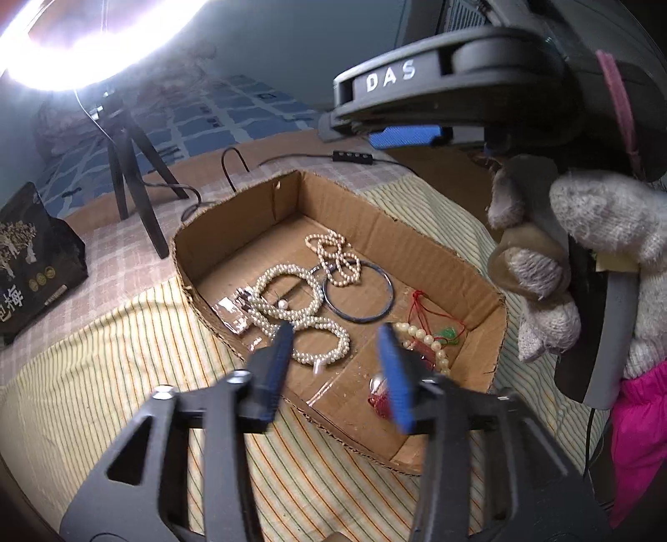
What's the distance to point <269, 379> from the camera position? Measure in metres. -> 0.077 metres
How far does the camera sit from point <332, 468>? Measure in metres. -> 0.146 metres
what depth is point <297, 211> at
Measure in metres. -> 0.307 metres
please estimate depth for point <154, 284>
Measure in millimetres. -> 225 millimetres
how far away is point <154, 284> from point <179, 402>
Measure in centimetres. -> 21.8 centimetres
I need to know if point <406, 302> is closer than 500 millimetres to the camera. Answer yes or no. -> yes
